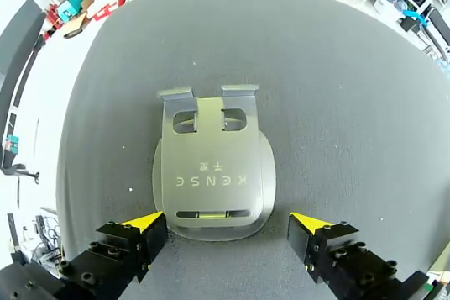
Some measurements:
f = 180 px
### Determine the physical width of the metal phone stand.
A: 46 millimetres
B: 83 millimetres
B: 83 millimetres

### At what distance from the camera does the metal phone stand appear?
A: 182 millimetres
B: 53 millimetres
C: 98 millimetres
C: 98 millimetres

